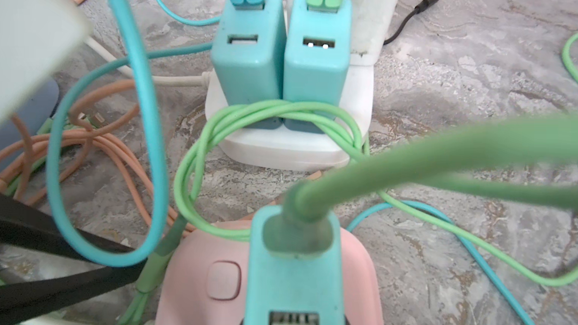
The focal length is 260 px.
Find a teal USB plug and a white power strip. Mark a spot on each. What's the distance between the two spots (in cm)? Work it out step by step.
Teal USB plug: at (294, 296), depth ≈ 6.5 cm
White power strip: at (294, 146), depth ≈ 13.7 cm
Gap across the image ≈ 4.6 cm
Depth gap = 13.7 - 6.5 = 7.2 cm
Total distance = √(gap across the image² + depth gap²) = √(4.6² + 7.2²) = 8.5 cm
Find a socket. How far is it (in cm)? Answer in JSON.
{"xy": [360, 276], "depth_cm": 11.0}
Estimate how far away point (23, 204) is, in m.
0.096
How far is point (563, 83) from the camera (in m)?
0.179
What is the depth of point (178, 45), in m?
0.207
